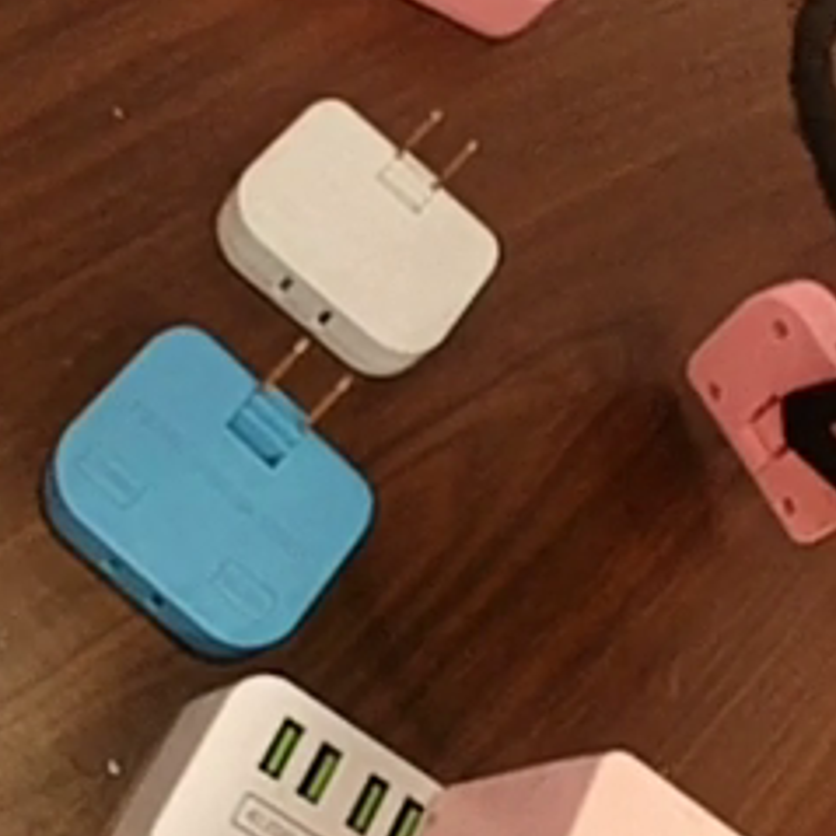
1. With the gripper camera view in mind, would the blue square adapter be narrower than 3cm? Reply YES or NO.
NO
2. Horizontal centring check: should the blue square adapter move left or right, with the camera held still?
right
